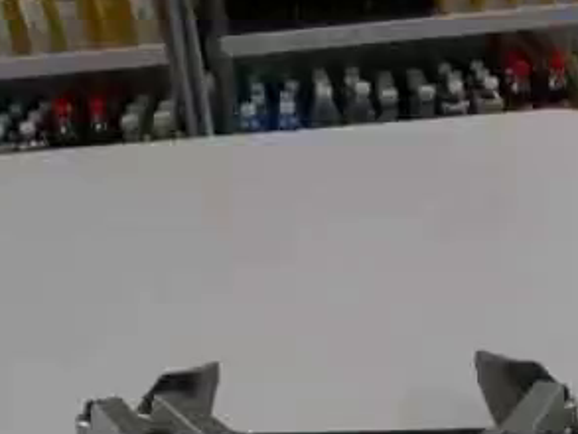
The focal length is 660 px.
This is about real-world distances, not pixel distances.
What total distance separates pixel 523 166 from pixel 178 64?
864 mm

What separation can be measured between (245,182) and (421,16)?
0.868 m

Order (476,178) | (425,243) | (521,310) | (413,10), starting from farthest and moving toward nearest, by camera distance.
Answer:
(413,10) → (476,178) → (425,243) → (521,310)

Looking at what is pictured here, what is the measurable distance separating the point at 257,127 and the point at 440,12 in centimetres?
44.7

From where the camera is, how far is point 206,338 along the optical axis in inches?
15.54

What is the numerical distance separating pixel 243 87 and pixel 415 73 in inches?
15.93

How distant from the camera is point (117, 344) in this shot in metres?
0.398

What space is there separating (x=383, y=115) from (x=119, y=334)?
1067mm

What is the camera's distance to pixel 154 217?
1.765ft

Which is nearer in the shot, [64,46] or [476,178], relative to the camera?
[476,178]

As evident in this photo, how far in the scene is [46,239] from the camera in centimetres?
52.5

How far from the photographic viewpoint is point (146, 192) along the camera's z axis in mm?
581

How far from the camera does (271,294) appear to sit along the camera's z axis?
42.8 centimetres

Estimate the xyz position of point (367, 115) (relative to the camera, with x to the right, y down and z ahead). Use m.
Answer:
(0.169, -0.215, 1.388)

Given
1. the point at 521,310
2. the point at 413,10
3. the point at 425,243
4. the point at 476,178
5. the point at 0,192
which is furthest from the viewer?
the point at 413,10

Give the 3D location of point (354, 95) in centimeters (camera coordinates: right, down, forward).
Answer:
(13.8, -25.3, 137.5)

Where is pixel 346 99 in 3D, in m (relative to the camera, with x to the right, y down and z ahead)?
(0.125, -0.252, 1.415)

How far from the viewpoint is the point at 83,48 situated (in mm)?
1363

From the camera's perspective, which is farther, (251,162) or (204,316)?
(251,162)

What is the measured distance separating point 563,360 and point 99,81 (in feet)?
4.614

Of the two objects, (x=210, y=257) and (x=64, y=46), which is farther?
(x=64, y=46)

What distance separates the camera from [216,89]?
1.379m

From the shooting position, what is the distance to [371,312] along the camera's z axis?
0.399m
